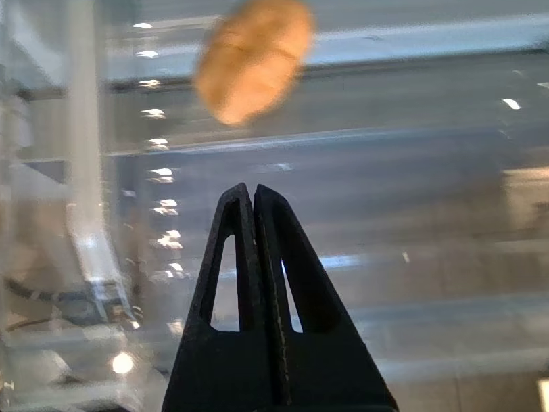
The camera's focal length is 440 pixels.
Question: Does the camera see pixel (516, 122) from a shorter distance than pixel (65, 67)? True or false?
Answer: False.

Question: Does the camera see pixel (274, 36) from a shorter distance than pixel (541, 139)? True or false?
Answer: True.

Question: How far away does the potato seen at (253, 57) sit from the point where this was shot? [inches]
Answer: About 12.1 inches.

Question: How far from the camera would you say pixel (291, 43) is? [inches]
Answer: About 12.1 inches.

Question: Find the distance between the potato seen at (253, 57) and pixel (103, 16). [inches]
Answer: About 4.7 inches.

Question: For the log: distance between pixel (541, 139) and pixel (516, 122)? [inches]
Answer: About 1.0 inches.

